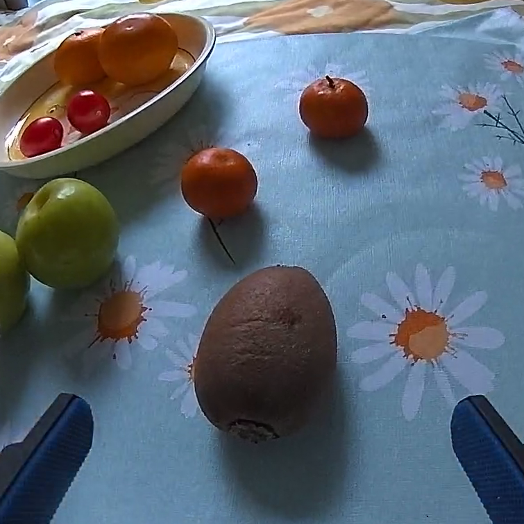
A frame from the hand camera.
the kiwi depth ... 13.2cm
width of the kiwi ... 4.7cm
